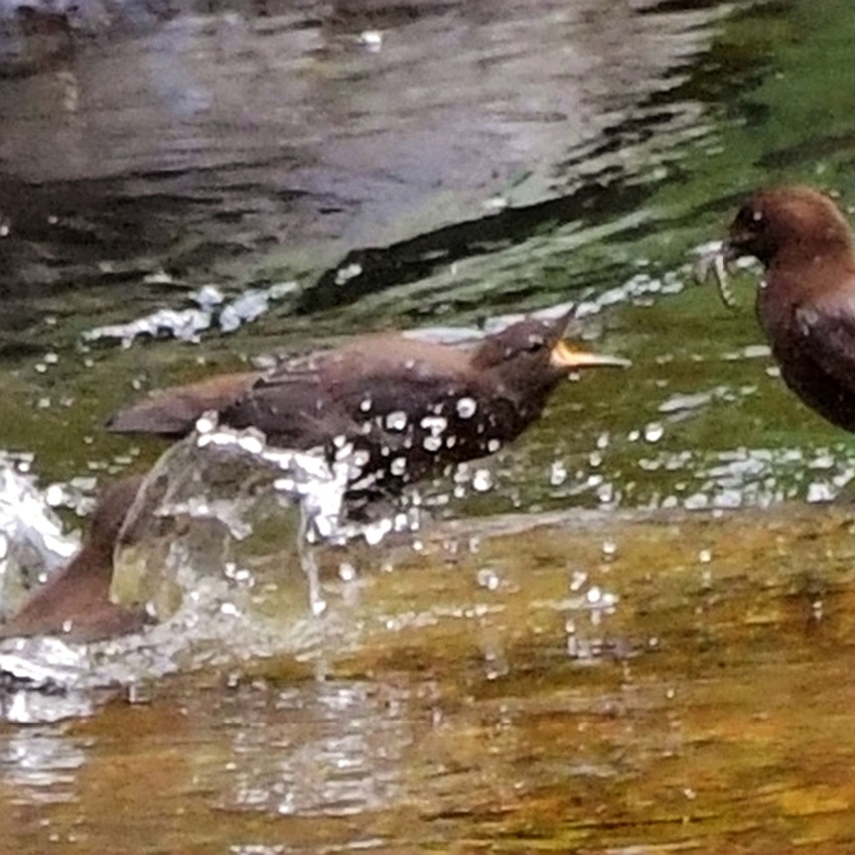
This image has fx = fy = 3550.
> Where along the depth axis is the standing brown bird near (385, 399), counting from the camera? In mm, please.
It's roughly 1419 mm from the lens.
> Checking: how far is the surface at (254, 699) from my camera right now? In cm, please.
Depth: 125.5 cm.
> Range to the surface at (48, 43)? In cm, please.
164.6 cm or so.
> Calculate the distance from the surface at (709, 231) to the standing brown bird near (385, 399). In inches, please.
My estimate is 7.6 in.
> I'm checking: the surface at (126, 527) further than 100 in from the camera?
Nope.
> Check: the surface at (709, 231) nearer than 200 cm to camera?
Yep.
